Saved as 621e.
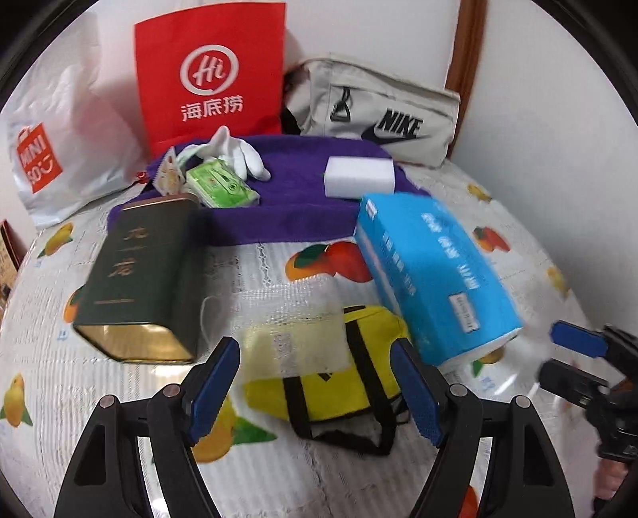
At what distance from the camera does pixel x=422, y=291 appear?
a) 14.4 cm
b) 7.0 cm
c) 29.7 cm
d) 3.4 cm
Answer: a) 14.4 cm
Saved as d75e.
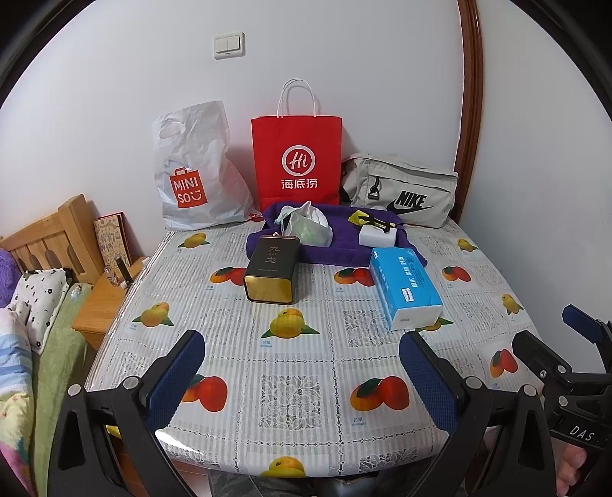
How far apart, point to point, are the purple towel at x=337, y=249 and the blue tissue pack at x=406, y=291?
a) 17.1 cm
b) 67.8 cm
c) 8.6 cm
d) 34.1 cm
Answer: a) 17.1 cm
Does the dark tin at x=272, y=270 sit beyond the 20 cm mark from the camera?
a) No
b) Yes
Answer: b) Yes
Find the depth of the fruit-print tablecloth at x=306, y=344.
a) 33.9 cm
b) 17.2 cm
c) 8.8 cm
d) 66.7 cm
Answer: a) 33.9 cm
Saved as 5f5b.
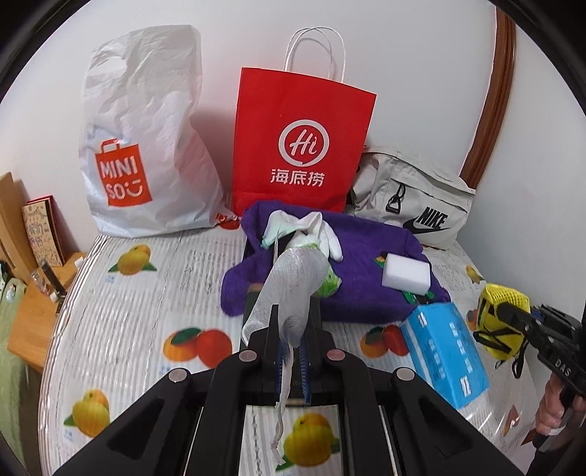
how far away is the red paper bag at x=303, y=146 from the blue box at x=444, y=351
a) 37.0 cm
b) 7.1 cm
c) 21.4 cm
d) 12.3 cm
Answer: a) 37.0 cm
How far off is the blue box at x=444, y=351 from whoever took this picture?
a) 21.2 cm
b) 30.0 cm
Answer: a) 21.2 cm
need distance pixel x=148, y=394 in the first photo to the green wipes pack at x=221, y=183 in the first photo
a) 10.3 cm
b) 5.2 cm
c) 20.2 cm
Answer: c) 20.2 cm
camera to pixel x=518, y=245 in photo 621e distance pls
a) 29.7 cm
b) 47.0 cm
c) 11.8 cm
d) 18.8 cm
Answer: a) 29.7 cm
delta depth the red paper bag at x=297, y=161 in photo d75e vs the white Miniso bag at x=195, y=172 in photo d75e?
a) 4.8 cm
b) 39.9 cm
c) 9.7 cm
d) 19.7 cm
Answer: c) 9.7 cm
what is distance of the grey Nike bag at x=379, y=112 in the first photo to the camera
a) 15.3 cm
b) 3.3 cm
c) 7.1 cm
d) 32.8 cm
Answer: d) 32.8 cm
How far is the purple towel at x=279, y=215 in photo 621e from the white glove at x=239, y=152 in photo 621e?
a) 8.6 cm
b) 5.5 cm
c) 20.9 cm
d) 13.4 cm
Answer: d) 13.4 cm
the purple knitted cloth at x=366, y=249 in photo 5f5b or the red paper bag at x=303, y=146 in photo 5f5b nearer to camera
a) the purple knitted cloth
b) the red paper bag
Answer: b) the red paper bag
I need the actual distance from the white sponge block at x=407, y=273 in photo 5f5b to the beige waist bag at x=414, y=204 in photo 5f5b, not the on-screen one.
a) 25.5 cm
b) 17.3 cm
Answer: b) 17.3 cm
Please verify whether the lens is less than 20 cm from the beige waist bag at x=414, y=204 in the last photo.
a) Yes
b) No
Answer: b) No
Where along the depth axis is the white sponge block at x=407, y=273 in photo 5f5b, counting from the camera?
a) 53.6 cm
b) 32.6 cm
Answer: b) 32.6 cm
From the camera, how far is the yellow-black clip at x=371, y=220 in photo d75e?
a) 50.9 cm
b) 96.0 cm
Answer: a) 50.9 cm
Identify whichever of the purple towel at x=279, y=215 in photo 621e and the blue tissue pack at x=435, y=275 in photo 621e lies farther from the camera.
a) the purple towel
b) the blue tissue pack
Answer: a) the purple towel
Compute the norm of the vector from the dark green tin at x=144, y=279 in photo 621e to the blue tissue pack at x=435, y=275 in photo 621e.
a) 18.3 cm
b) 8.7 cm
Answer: a) 18.3 cm
